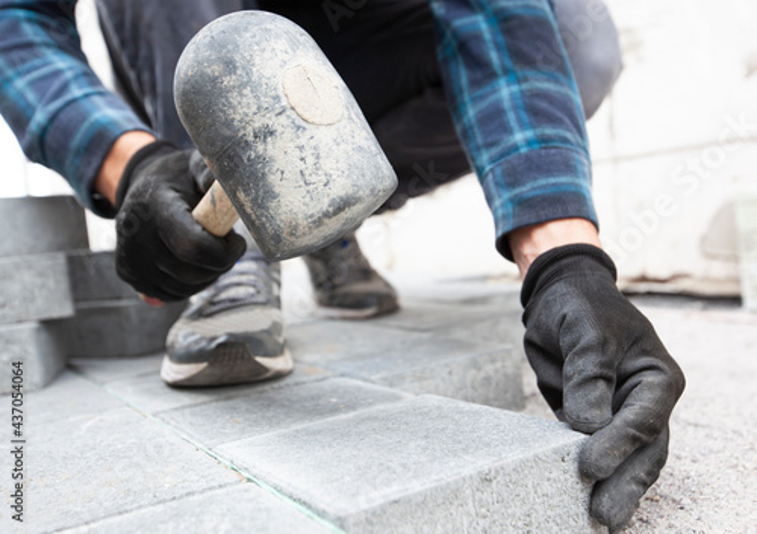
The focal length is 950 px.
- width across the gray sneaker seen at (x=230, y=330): 10.1cm.
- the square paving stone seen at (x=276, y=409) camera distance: 71.3cm.
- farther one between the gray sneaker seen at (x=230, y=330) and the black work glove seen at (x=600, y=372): The gray sneaker.
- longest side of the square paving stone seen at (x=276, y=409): 18.5cm.
